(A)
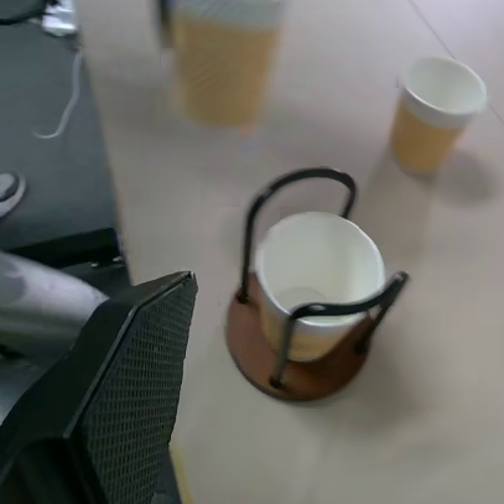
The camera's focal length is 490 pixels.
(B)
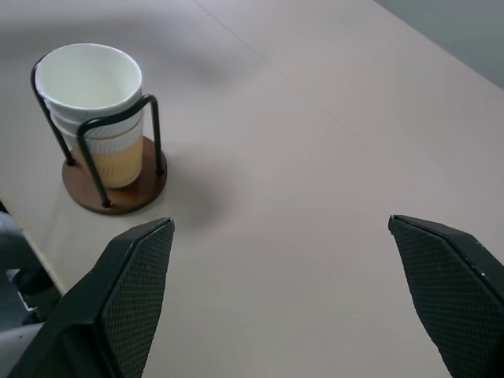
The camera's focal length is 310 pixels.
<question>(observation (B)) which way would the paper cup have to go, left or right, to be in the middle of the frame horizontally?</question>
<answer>Right.</answer>
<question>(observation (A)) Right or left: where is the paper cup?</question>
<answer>Right.</answer>
